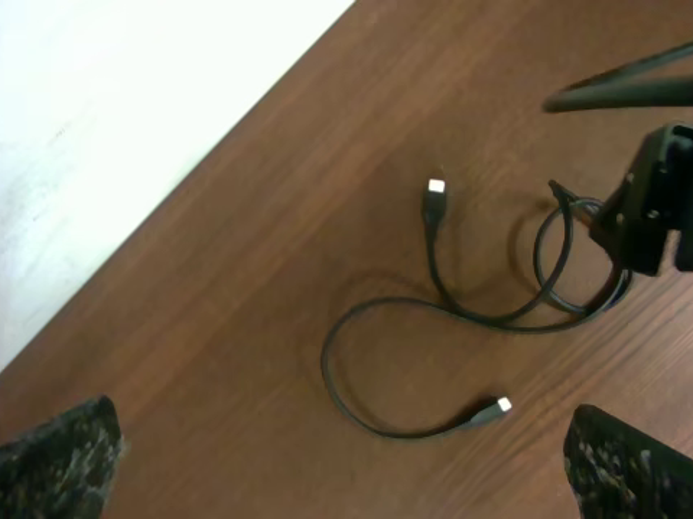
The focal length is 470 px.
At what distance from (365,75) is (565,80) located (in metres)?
0.189

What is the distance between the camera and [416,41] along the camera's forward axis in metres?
0.468

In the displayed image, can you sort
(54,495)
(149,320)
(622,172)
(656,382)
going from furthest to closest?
(149,320)
(622,172)
(656,382)
(54,495)

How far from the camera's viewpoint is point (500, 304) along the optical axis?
0.404m

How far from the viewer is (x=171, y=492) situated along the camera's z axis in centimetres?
44.2

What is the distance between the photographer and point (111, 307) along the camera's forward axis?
1.621 feet

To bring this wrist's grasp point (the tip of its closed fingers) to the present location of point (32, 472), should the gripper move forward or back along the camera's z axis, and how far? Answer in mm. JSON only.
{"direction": "back", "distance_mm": 27}

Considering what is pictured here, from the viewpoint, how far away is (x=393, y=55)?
0.472 m

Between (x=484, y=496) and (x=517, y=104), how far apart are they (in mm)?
345

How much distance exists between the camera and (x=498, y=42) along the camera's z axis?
0.448m

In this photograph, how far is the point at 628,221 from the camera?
0.214 metres

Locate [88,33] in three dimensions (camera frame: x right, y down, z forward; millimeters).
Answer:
(-179, -157, 325)

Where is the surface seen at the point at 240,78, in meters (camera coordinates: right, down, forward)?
(-0.103, -0.177, 0.458)

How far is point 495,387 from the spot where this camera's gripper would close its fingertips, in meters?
0.331

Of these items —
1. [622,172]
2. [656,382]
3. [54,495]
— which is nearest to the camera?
[54,495]

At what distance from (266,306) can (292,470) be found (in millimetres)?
151

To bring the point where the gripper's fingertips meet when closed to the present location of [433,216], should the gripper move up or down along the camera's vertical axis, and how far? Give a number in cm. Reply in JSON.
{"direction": "up", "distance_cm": 7.3}

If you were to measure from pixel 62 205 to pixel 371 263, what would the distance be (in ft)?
0.917

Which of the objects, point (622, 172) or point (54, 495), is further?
point (622, 172)

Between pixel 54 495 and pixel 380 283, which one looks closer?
pixel 54 495

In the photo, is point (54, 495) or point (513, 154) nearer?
point (54, 495)

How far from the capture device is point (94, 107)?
0.369 meters

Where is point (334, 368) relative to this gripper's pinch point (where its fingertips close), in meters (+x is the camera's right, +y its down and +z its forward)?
(-0.011, 0.065, 0.333)

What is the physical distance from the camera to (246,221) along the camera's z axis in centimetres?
47.6

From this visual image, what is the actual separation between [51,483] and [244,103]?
0.461m

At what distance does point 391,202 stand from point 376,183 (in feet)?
0.081

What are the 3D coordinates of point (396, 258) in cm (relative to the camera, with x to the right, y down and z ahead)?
(4.6, -0.1, 43.3)
